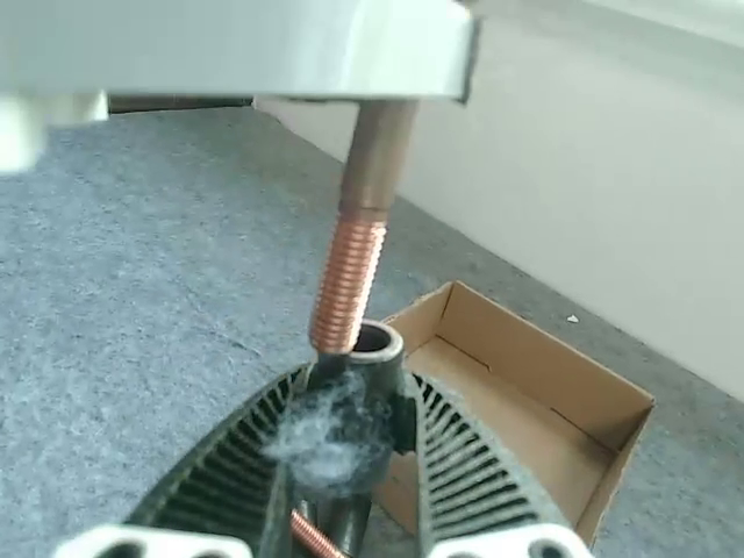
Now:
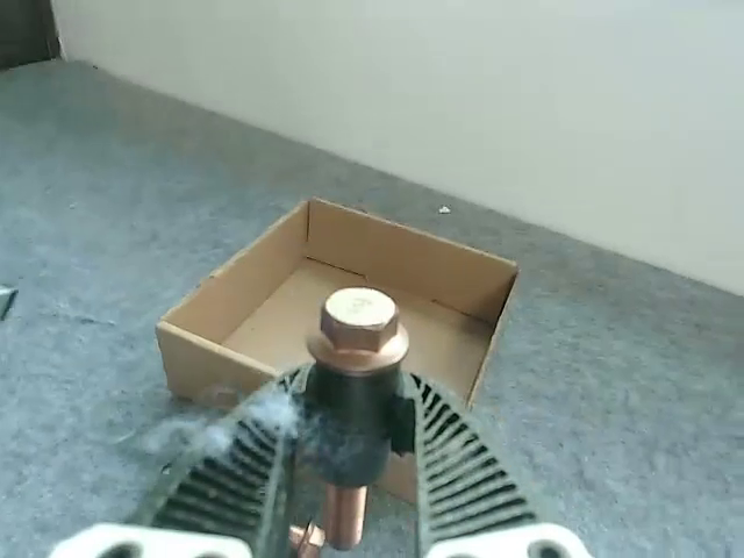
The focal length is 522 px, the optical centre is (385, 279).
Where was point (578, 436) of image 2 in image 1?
out of view
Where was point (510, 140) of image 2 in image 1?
[659, 267]
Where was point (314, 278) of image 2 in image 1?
[439, 356]
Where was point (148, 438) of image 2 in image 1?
hidden
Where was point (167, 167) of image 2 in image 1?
[324, 221]
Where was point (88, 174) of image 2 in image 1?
[258, 213]
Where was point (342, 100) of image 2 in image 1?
[493, 194]
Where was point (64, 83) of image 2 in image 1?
[250, 129]
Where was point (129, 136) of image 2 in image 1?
[296, 187]
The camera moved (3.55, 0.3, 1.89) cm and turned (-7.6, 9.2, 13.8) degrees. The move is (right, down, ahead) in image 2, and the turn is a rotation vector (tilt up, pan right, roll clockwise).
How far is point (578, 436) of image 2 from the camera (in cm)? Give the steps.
Same point in image 1: out of view, so can't triangulate
Depth by eye ≈ 29.7 cm
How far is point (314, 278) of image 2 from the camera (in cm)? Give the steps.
Same point in image 1: (439, 356)
Lens distortion: small
Without the rotation = (439, 356) rotated by (7.6, -9.2, -13.8) degrees = (364, 282)
Disparity in x = 364 - 314 = 50 px
Pixels from centre = 364 - 385 = -21 px
Depth = (focal length × move right - pixels from centre × move ahead) / disparity = (522 × 3.55 - (-21) × 1.89) / 50 = (1853.1 - (-39.69)) / 50 = 1892.79 / 50 = 37.9 cm
